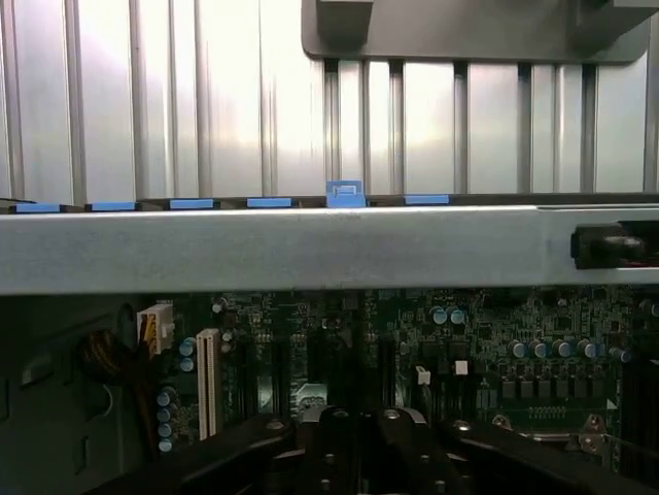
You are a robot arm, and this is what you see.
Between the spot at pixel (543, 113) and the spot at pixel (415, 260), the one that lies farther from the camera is the spot at pixel (543, 113).
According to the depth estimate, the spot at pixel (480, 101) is 10 in from the camera.
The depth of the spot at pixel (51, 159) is 10 in.
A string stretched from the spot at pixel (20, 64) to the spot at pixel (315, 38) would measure 7 in.
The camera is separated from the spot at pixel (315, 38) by 10 in.
